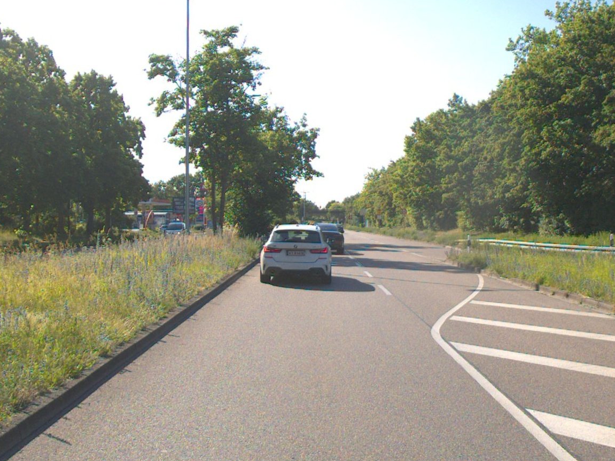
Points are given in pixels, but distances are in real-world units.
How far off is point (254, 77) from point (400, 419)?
37546mm

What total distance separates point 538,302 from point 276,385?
10.1 m

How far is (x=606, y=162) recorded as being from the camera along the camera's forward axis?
48.1m

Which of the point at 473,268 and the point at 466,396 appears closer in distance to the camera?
the point at 466,396

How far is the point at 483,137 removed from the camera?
69.1 m

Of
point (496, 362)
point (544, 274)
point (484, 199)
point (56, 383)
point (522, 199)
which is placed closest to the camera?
point (56, 383)

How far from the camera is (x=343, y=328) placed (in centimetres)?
1269

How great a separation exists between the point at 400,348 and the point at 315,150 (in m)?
60.2

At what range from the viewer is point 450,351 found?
1040 centimetres

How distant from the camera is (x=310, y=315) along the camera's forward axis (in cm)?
1434

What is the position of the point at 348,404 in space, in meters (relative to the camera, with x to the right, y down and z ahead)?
(0.35, 1.41, 7.35)

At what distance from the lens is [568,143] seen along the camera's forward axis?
168ft

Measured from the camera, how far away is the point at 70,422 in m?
6.70

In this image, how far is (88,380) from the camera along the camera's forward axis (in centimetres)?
788

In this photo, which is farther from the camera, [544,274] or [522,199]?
[522,199]

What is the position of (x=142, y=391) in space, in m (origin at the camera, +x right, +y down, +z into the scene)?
(-1.48, 1.38, 7.84)

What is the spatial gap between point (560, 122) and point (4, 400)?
1771 inches

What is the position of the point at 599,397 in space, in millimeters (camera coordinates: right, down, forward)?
(2633, 1434, 7699)

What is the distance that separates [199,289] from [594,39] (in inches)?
1547

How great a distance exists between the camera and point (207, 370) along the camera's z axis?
8.93 m

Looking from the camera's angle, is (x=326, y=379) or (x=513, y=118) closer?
(x=326, y=379)

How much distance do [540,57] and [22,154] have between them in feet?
117

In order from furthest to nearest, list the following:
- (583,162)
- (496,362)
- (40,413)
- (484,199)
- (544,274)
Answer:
(484,199) > (583,162) > (544,274) > (496,362) > (40,413)
